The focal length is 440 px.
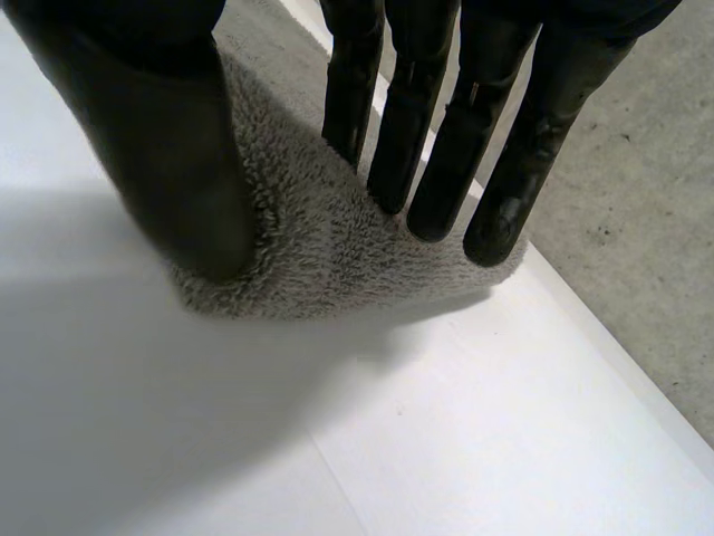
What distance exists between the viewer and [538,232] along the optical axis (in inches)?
23.28

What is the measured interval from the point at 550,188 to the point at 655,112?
0.14 meters

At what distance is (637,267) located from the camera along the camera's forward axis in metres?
0.53

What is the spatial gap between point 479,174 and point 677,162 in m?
0.23

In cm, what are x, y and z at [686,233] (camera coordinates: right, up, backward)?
(38.6, 3.5, -50.3)

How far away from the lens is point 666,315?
517 millimetres

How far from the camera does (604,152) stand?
54.4cm

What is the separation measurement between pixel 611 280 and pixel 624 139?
174 millimetres

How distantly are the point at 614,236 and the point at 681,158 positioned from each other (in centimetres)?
11.1

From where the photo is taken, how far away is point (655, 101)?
1.682 ft

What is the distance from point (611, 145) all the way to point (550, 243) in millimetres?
140

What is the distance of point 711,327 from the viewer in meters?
0.49

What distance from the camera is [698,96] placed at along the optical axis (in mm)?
491

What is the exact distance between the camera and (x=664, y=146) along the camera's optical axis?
1.676 feet

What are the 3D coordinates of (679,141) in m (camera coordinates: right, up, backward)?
(0.377, 0.142, -0.502)

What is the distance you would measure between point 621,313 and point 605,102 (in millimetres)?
263

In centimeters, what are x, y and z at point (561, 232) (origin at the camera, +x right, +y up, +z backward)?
(27.4, 4.1, -57.5)

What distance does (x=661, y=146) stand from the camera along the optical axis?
20.16 inches
